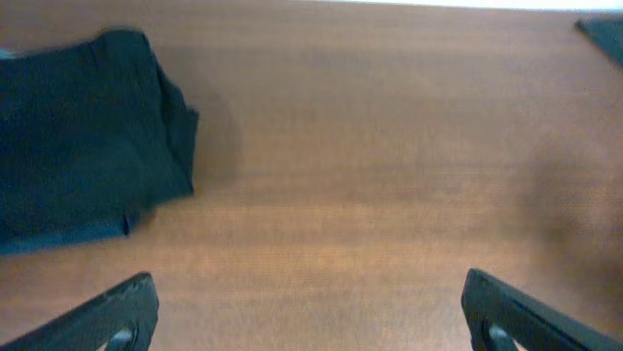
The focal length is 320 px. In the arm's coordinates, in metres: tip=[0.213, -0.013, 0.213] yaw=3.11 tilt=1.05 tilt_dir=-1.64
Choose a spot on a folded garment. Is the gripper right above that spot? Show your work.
Folded garment: pixel (102, 141)
Where the gripper would land: below the picture
Offset right in the picture ~ -0.191 m
Offset up in the picture ~ 0.168 m
Picture right, in the arm's axes = (cos(yaw), sin(yaw)) = (cos(3.11), sin(3.11)) = (-1.000, 0.032)
Picture up, in the arm's axes = (-sin(yaw), cos(yaw)) = (-0.032, -1.000)
Move = offset right * picture right + offset up * picture up = -0.191 * (-1.000, 0.032) + 0.168 * (-0.032, -1.000) = (0.186, -0.174) m
Target = tip + move = (0.213, -0.013) + (0.186, -0.174) = (0.399, -0.187) m
Distance to move = sqrt(0.186**2 + (-0.174)**2) = 0.255 m
Lined up (within 0.02 m)? 0.255 >= 0.02, so no
